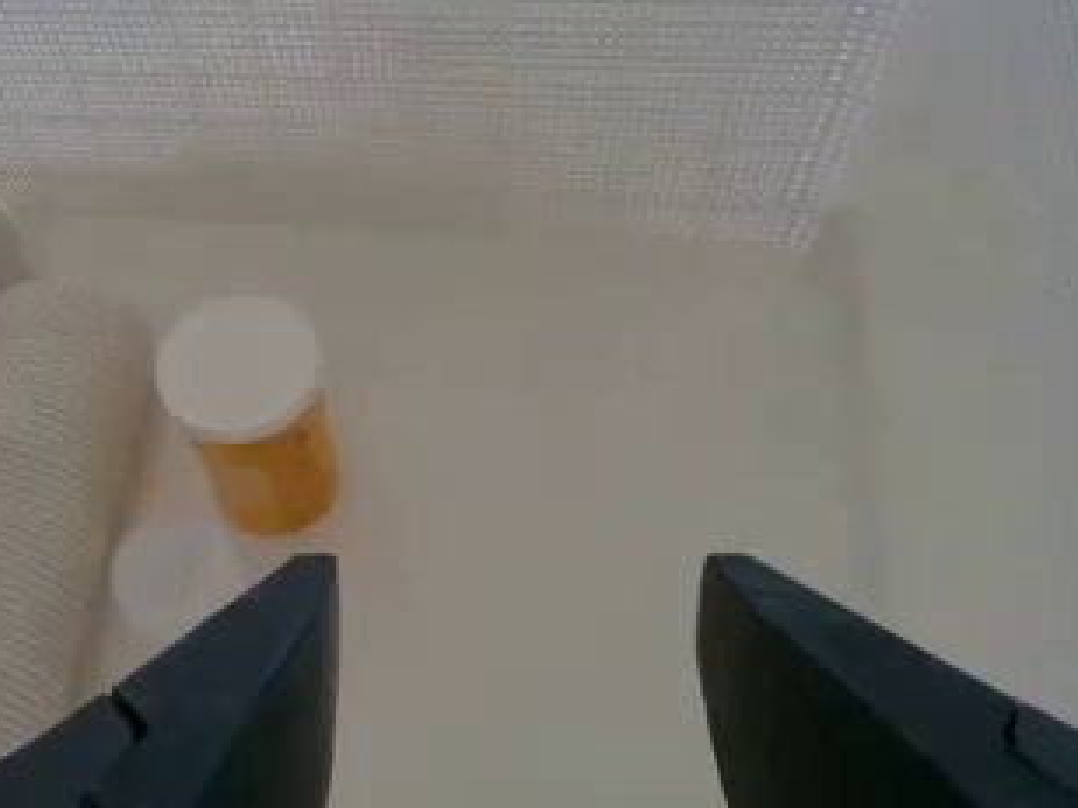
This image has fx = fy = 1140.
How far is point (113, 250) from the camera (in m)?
0.433
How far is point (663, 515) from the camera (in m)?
0.347
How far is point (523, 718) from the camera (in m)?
0.316
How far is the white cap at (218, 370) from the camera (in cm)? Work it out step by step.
Physical size ≈ 4.5 cm
Opposite edges: (159, 370), (320, 370)
Apparent size = 320 − 159 = 161 px
Depth = focal length × physical size / apparent size = 1140 × 4.5 / 161 = 31.9 cm
